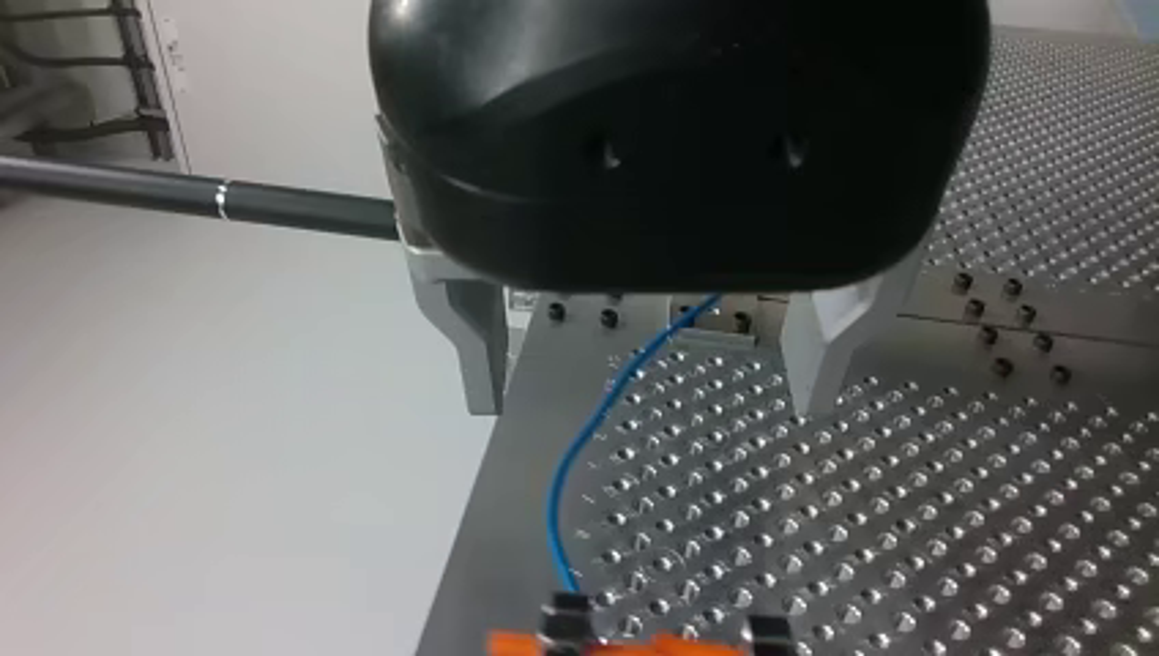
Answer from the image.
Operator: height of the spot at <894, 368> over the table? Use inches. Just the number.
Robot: 0.0
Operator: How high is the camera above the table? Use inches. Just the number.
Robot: 10.2
